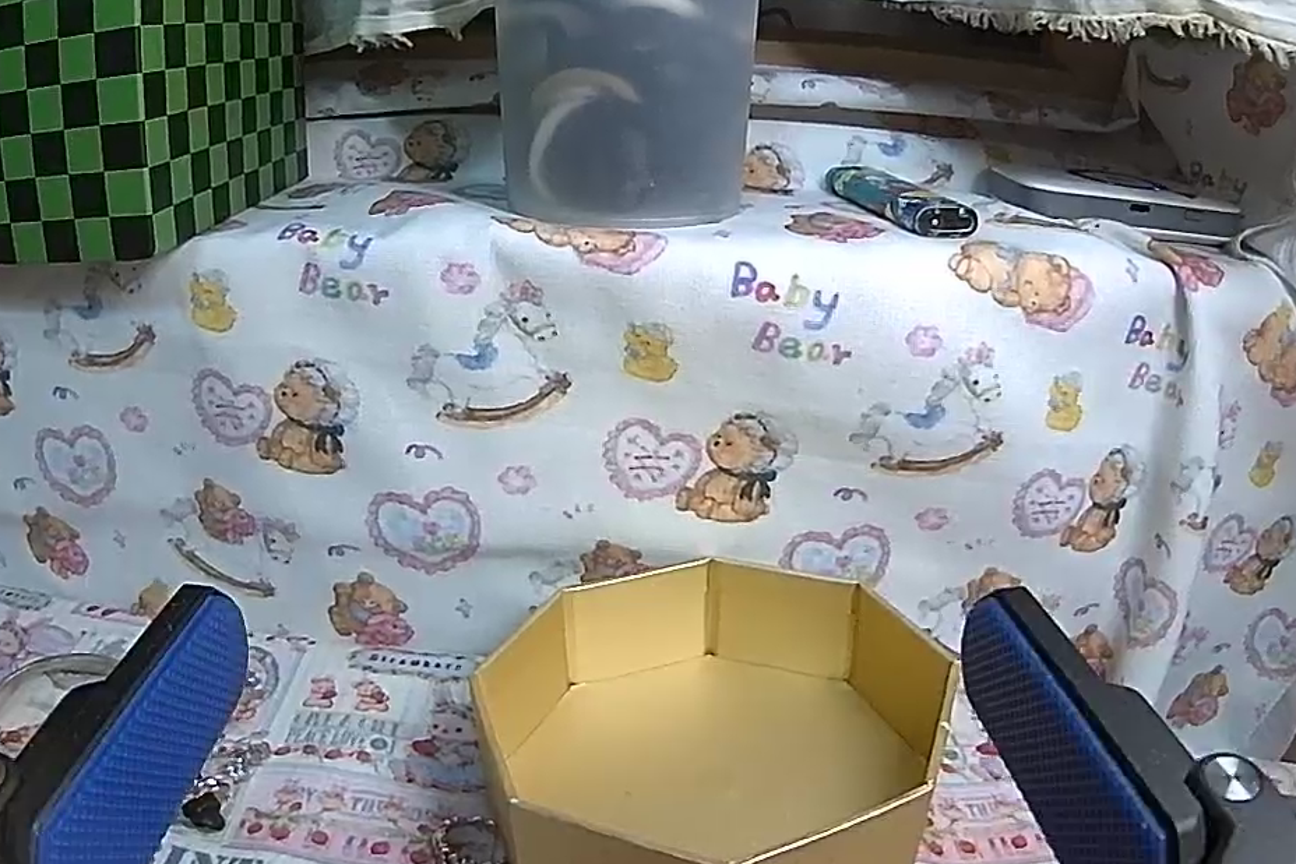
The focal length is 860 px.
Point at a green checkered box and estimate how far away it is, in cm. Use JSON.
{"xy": [48, 57], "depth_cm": 19.4}
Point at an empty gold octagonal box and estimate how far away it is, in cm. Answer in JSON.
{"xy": [719, 779], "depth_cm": 21.6}
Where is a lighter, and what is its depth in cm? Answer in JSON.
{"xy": [895, 201], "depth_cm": 26.4}
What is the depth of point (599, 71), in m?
0.237
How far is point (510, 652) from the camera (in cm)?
22.4
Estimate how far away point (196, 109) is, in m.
0.233
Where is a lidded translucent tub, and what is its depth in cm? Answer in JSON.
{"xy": [624, 50], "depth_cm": 23.4}
